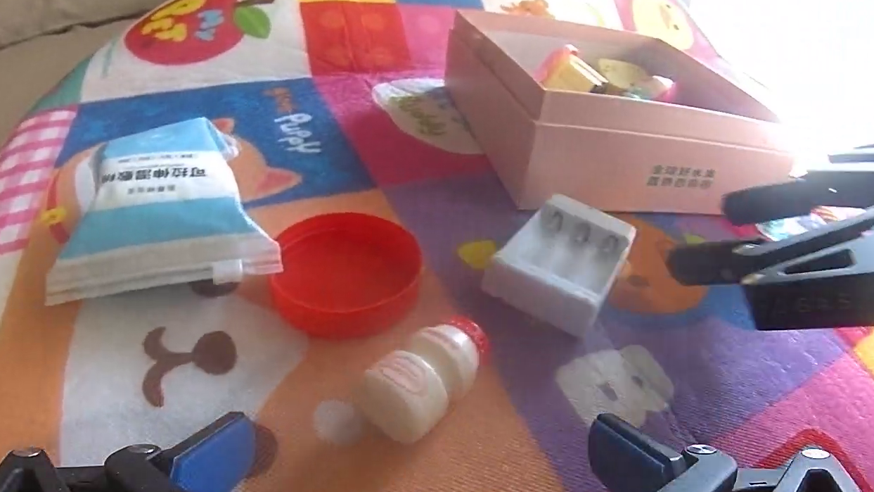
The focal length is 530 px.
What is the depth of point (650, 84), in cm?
34.4
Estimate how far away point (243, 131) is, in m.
0.324
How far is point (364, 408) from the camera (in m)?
0.156
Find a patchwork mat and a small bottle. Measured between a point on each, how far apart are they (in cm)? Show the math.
Patchwork mat: pixel (347, 36), depth ≈ 43.2 cm
Small bottle: pixel (422, 381), depth ≈ 15.2 cm
Gap across the image ≈ 26.2 cm
Depth gap = 43.2 - 15.2 = 28.0 cm
Total distance = √(gap across the image² + depth gap²) = √(26.2² + 28.0²) = 38.3 cm
